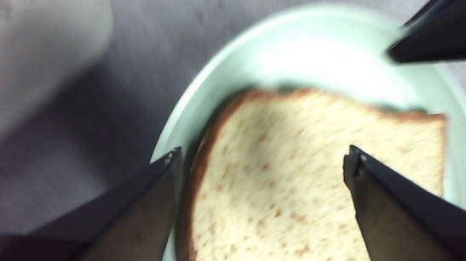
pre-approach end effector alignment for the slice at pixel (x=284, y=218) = right 0.4 inches and down 2.6 inches
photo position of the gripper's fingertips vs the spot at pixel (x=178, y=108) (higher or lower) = lower
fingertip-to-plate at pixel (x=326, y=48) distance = 4.5 inches
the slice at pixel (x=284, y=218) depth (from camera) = 8.0 inches
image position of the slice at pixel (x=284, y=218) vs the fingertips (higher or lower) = lower
